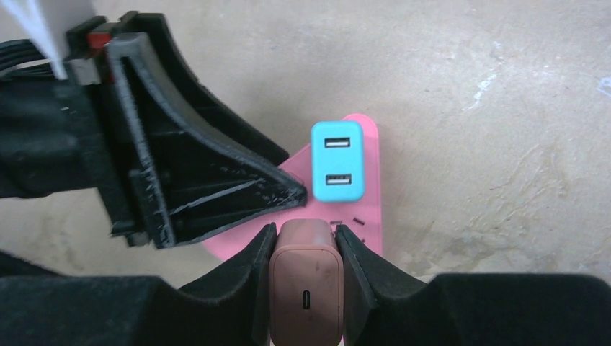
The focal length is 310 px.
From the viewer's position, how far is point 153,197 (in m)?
0.140

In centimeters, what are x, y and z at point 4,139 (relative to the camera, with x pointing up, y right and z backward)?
(1.6, -12.6, -12.7)

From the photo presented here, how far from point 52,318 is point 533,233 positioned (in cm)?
24.2

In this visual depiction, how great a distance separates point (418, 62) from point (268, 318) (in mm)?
190

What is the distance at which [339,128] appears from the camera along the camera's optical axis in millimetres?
153

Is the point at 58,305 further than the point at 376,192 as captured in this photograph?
No

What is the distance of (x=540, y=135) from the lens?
7.88 inches

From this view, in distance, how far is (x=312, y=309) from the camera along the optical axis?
0.112 metres

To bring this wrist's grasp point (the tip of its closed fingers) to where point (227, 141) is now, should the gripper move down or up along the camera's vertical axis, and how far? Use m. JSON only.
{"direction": "up", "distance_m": 0.043}

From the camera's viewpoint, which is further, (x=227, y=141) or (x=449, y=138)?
(x=449, y=138)

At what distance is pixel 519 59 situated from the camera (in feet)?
0.664

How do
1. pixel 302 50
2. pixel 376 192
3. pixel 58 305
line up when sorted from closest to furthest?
pixel 58 305 → pixel 376 192 → pixel 302 50

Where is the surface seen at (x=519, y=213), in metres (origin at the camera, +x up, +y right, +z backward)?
(-0.024, 0.136, -0.204)

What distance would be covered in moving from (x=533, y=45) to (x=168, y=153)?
0.230 meters

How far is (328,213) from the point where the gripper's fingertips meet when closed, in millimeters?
52

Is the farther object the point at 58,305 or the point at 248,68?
the point at 248,68

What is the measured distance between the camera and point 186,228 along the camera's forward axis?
16.3 cm

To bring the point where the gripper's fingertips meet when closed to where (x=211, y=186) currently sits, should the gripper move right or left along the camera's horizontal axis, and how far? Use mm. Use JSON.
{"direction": "left", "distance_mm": 49}

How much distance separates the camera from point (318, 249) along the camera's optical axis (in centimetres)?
11.2

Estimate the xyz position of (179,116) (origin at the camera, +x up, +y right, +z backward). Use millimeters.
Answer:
(25, -54, -127)

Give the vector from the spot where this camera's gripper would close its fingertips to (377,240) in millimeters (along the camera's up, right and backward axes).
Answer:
(-14, 44, -50)

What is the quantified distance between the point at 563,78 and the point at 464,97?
0.060 m

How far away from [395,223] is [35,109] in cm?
20.7

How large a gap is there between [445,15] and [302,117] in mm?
121

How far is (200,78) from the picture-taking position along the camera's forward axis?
0.256 meters

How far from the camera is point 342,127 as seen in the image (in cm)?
15.3

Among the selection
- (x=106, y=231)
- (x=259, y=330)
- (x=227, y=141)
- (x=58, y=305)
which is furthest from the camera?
(x=106, y=231)
